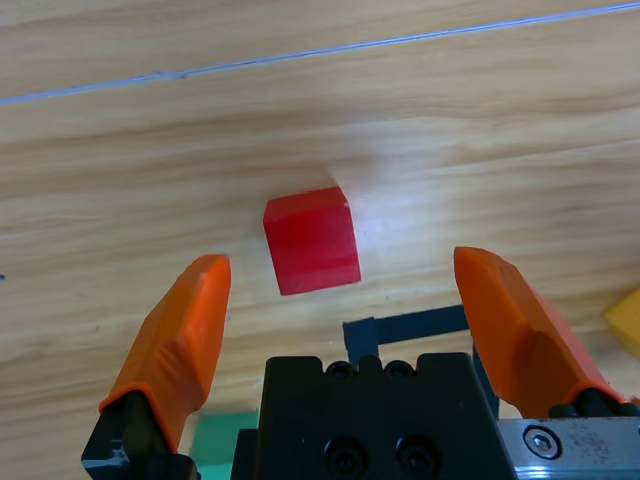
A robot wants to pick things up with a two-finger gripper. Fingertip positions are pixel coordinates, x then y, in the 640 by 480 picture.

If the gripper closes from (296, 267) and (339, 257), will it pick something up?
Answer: No

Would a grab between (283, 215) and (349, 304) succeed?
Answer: No

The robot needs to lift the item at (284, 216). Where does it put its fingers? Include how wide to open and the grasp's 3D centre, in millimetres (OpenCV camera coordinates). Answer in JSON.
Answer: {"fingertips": [[253, 242], [369, 220]], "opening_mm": 63, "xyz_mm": [-4, -6, 213]}

